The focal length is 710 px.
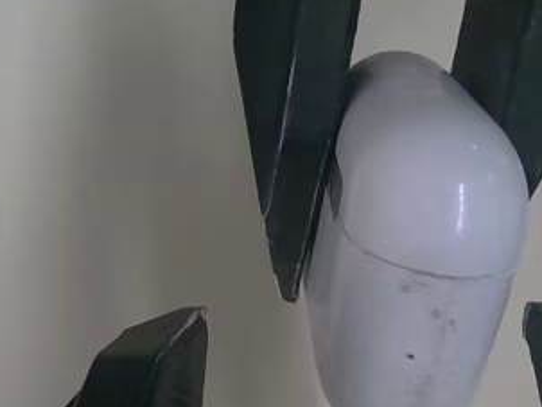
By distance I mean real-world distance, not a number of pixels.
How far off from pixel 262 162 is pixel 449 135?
0.02 meters

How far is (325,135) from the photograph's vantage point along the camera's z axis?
0.09m

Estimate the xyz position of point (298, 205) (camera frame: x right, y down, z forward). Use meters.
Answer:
(0.004, 0.000, 0.089)

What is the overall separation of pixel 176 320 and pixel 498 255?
0.123 ft

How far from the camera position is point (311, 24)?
0.277 ft

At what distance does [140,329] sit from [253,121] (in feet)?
0.10

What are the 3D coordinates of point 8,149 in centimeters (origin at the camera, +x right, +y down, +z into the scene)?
(-7.6, -1.5, 21.1)

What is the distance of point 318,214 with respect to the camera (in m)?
0.09

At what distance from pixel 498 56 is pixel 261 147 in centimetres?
3.2

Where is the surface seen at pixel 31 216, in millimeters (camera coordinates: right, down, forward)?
(-66, 4, 201)

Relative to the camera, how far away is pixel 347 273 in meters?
0.08

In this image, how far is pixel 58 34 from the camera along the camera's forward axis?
0.768 ft

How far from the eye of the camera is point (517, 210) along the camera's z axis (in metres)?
0.08

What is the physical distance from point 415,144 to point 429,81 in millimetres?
15

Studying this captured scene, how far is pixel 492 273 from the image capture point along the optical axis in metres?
0.08

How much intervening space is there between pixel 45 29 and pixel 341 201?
0.18 meters

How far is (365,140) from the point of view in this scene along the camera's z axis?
0.08m

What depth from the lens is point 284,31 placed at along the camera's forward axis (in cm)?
8.5
